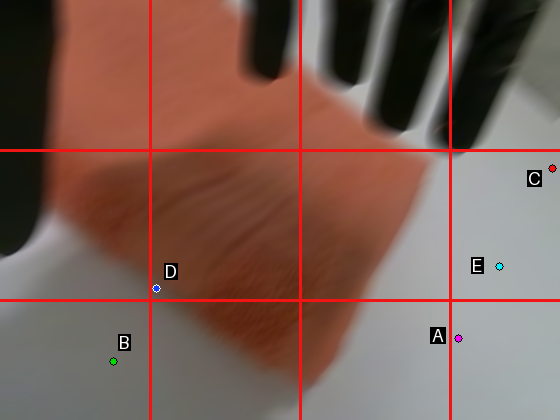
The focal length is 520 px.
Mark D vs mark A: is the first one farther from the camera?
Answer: no
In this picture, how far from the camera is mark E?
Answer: about 31 centimetres
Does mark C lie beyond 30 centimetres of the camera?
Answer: yes
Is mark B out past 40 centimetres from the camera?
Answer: no
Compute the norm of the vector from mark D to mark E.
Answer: about 21 centimetres
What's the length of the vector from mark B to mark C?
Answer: about 45 centimetres
